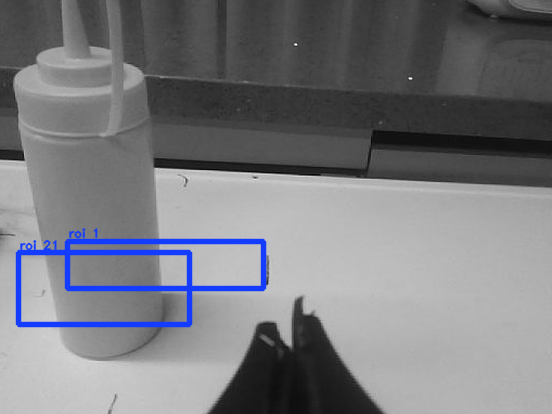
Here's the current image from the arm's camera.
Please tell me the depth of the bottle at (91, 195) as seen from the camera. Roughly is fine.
About 26 centimeters
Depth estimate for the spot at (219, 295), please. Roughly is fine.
About 38 centimeters
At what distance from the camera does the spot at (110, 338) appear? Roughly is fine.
About 31 centimeters
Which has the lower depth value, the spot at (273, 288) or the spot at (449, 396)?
The spot at (449, 396)
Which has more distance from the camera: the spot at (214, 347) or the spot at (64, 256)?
The spot at (214, 347)
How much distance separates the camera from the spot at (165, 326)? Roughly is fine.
About 34 centimeters
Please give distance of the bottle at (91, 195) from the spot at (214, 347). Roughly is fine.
About 13 centimeters
